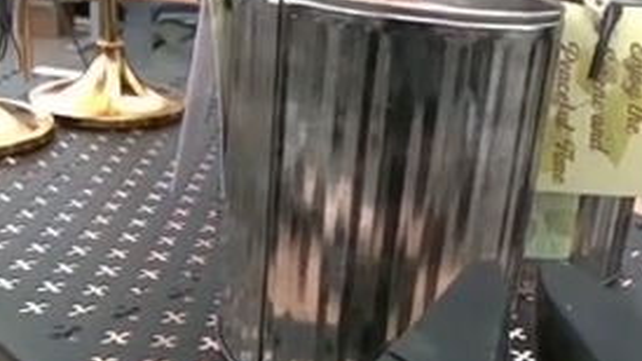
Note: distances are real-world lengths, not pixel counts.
The estimated distance from the point at (446, 188) to the point at (123, 237) is 13 centimeters.
The estimated distance from the point at (17, 350) to the point at (244, 151) is 7 centimeters.
The estimated distance from the point at (422, 113) to the point at (455, 357) is 8 centimeters.
Looking through the camera, the point at (244, 151) is about 17 centimeters away.
From the lens, the point at (455, 357) is about 7 centimeters away.
The distance between the lens and the point at (422, 113) is 15 centimeters.
The point at (446, 188) lies at roughly 15 centimeters from the camera.
